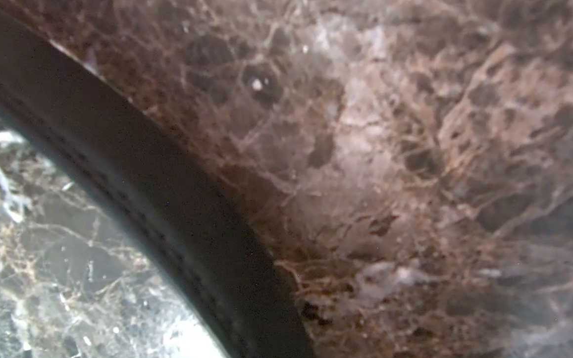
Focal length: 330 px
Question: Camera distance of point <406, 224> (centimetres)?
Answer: approximately 7.7 cm

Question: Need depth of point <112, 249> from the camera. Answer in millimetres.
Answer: approximately 105 mm

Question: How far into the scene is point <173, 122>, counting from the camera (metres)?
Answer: approximately 0.093 m

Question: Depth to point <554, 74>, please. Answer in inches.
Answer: approximately 2.6 in

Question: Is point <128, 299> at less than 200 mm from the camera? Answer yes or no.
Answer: yes

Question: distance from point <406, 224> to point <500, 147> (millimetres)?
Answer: approximately 25 mm

